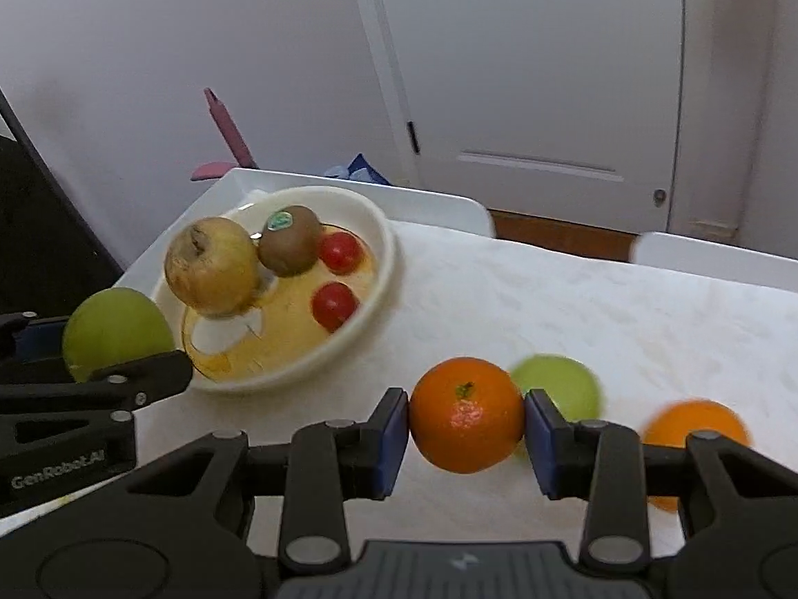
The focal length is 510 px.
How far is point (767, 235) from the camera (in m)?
0.760
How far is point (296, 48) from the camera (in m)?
1.047
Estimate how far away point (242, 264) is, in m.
0.339
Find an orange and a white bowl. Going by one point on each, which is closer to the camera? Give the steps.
Orange: at (464, 404), depth ≈ 12.9 cm
White bowl: at (342, 208), depth ≈ 40.1 cm
Depths: 12.9 < 40.1
Answer: orange
